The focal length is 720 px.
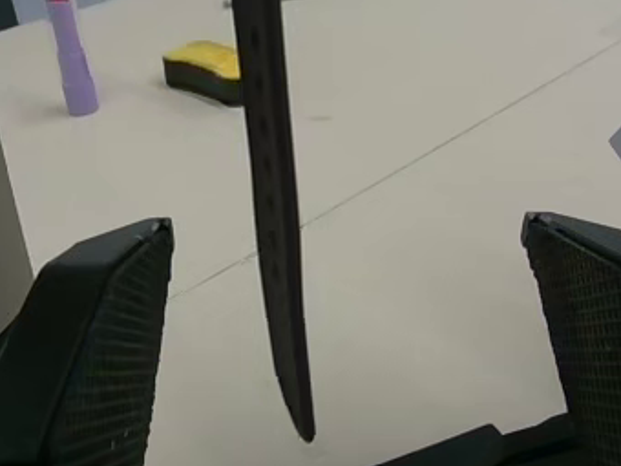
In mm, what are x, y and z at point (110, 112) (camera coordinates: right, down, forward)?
(-125, -75, 439)

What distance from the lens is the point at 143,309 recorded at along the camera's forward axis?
3.38 inches

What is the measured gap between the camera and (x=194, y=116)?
0.427 meters

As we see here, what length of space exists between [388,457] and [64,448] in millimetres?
165

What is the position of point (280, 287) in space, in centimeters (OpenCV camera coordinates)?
(-0.5, 0.9, 12.0)

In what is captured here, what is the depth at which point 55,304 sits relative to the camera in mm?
71

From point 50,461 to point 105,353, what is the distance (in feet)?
0.046

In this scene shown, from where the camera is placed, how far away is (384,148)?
379 millimetres

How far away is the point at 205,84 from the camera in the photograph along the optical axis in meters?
0.447

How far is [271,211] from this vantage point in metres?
0.113

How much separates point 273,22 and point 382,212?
239 millimetres

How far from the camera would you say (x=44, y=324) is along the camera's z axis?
0.223 feet

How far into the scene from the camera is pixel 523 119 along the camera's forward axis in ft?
1.305

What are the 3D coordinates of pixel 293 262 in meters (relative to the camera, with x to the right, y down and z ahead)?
(-0.003, 0.005, 0.116)

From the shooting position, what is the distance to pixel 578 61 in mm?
464
